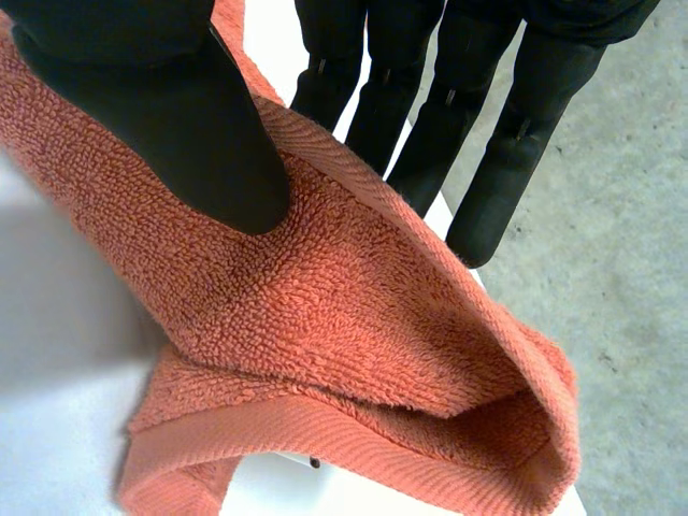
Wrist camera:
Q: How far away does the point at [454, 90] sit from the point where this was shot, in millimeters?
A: 132
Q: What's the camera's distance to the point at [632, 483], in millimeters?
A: 551
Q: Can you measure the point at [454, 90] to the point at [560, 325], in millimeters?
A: 542
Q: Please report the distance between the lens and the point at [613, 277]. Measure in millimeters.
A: 544
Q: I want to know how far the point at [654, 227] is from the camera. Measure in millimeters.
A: 519
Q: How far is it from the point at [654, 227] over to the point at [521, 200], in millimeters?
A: 158
